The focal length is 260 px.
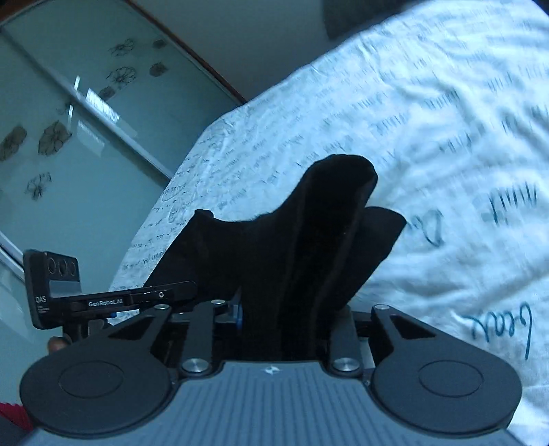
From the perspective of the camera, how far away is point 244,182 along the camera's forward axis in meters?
0.345

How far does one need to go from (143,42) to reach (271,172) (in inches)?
67.32

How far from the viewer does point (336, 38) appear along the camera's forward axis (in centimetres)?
100.7

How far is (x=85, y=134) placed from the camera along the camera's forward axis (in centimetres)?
98.3

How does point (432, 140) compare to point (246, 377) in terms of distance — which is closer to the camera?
point (246, 377)

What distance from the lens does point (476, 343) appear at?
0.067 m

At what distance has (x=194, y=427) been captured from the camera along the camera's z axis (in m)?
0.036

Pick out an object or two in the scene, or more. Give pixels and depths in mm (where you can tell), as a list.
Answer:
- sheet (446, 137): 137 mm
- pants (309, 240)
- frosted glass wardrobe door (69, 137)

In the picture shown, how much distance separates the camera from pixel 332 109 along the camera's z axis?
29.8 centimetres

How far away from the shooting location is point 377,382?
4.9 centimetres

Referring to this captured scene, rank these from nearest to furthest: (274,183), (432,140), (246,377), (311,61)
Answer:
1. (246,377)
2. (432,140)
3. (274,183)
4. (311,61)

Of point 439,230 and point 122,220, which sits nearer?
point 439,230

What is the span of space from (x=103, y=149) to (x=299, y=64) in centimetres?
116.2

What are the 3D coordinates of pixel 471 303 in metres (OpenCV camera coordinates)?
(0.079, 0.029, 0.077)

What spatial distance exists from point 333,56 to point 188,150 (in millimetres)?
1139

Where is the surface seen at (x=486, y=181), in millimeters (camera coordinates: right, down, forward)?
(112, -26, 99)

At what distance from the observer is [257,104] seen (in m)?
0.648

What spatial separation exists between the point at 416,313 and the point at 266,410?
0.265 ft
